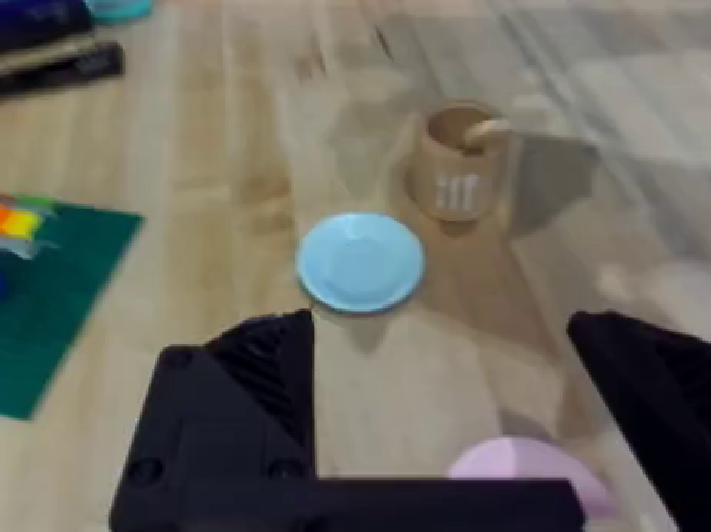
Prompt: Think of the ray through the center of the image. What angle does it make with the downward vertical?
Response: approx. 38°

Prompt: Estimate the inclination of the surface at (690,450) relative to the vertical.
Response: approx. 2°

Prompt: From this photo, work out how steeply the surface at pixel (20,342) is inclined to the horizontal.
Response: approx. 2°

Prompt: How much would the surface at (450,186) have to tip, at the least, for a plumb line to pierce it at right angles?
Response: approx. 86°

